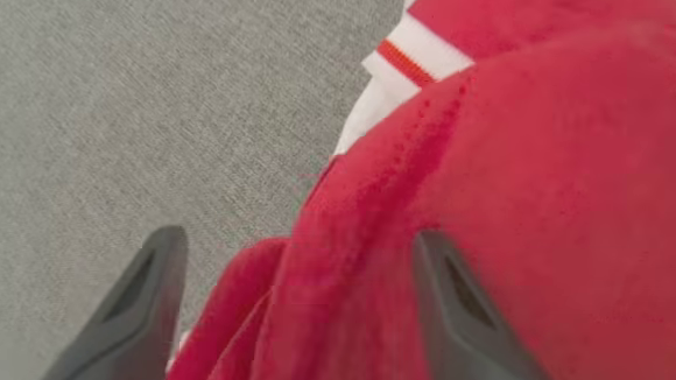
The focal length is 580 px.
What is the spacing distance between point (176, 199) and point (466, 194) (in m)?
0.099

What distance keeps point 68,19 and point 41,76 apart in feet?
0.077

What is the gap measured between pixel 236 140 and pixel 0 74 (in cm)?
11.7

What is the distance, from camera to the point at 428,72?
123mm

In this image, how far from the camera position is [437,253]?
0.322 ft

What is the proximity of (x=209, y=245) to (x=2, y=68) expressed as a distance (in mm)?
123

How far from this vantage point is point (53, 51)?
202mm

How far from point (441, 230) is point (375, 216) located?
12 millimetres

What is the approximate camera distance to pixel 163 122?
177 mm

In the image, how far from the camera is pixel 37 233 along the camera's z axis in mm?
197

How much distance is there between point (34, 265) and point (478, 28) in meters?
0.166

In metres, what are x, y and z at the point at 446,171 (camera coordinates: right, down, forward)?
(0.019, -0.003, 0.105)

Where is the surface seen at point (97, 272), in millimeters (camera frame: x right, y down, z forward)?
(-78, 27, 182)

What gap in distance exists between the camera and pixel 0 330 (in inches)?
7.93

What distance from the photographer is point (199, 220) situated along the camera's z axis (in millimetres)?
168

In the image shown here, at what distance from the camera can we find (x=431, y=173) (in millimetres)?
105

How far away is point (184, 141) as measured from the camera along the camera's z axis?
17.3 centimetres

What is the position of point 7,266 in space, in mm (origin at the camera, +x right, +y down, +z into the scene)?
(-120, 28, 202)
